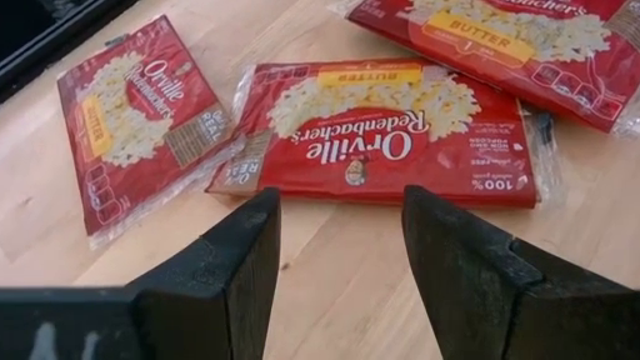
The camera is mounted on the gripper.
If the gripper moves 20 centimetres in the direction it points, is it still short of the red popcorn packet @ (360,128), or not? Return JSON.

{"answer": false}

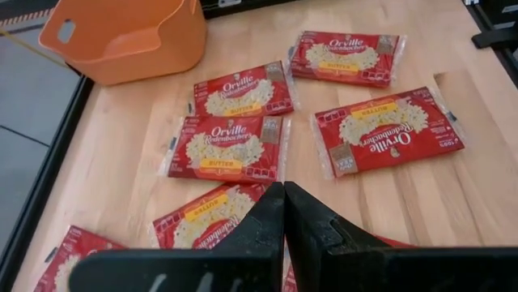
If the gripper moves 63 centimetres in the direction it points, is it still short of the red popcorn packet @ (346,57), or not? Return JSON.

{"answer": false}

